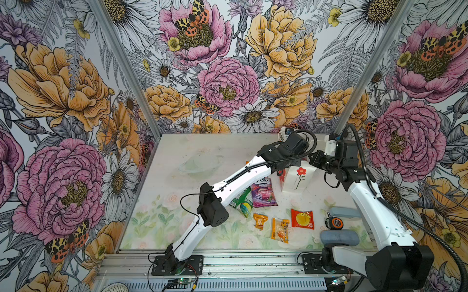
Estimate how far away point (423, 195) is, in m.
0.689
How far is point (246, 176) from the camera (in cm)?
54.3
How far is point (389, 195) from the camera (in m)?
0.835
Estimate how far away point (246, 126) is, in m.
1.231
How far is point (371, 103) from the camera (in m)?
0.958
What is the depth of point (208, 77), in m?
0.967
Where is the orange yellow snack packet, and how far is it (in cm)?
(279, 227), 83.6 cm
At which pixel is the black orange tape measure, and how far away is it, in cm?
(333, 223), 83.4 cm
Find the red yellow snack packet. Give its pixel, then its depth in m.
(305, 220), 0.861 m
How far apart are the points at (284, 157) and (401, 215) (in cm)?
30.4
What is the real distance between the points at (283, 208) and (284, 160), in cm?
43.2
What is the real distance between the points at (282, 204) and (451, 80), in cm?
75.6
